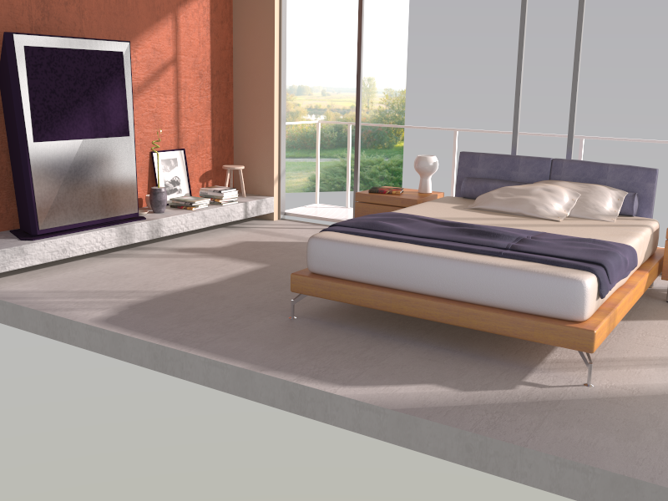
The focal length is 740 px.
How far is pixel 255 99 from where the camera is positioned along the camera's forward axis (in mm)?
8153

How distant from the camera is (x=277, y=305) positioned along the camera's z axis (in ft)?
17.1

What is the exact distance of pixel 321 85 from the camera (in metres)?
25.4

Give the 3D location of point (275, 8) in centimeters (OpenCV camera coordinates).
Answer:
(-63, -257, 780)

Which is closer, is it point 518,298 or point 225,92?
point 518,298

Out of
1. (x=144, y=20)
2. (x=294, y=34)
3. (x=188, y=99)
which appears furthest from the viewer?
(x=294, y=34)

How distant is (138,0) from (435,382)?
16.2ft

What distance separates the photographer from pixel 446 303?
4.30 metres

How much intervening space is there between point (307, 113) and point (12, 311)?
68.8 feet

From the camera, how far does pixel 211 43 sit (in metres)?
7.90

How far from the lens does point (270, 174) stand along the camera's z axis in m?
8.22

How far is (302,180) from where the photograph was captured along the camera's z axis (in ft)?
85.1

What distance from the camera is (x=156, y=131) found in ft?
24.3

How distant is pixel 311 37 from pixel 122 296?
21.0 m

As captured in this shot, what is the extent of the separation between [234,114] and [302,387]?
509cm

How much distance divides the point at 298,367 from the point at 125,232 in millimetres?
3019

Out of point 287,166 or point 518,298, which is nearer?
point 518,298

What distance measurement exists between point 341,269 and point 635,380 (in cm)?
183

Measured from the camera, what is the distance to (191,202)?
7.30 metres

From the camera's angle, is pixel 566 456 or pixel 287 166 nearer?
pixel 566 456

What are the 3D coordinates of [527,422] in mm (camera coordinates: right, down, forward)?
(911, 808, 3497)

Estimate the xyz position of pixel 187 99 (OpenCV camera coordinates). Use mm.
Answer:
(-1530, -1574, 7717)

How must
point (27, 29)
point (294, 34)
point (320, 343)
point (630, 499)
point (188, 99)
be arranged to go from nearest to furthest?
point (630, 499)
point (320, 343)
point (27, 29)
point (188, 99)
point (294, 34)
